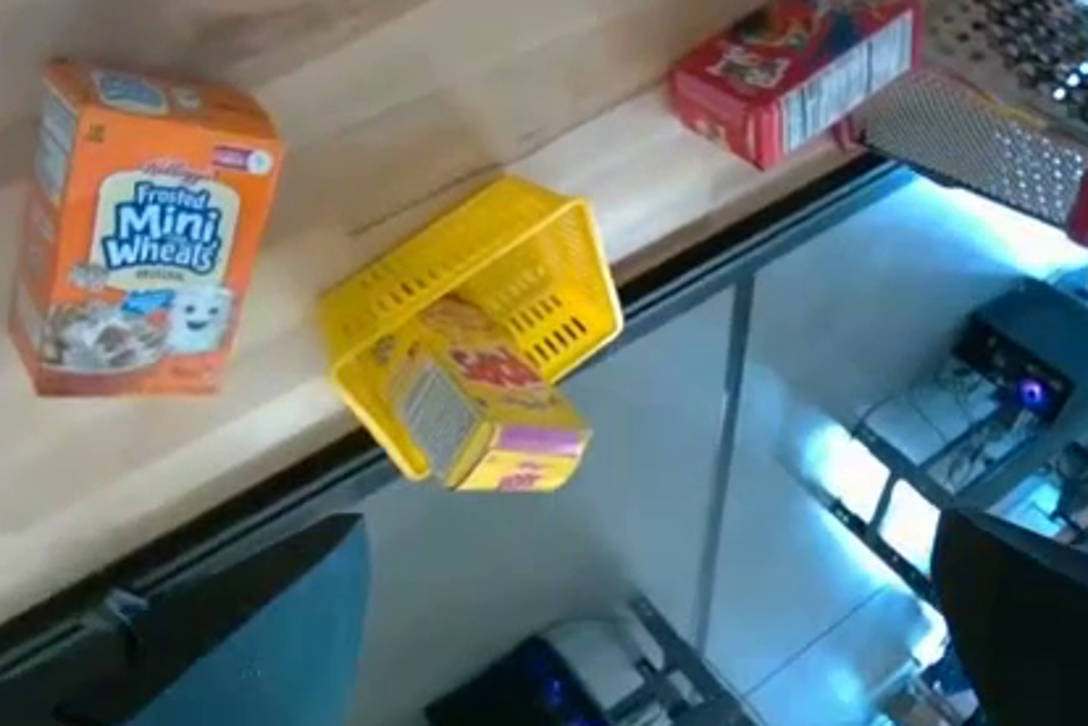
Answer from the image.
**Question:** What is the true length of the orange box near (145, 222), not its size in pixels?
Options: 0.073 m | 0.127 m
**Answer:** 0.127 m

**Question:** What's the distance from my viewpoint to the orange box near (145, 222)?
Options: 0.448 m | 0.640 m | 0.314 m | 0.220 m
**Answer:** 0.314 m

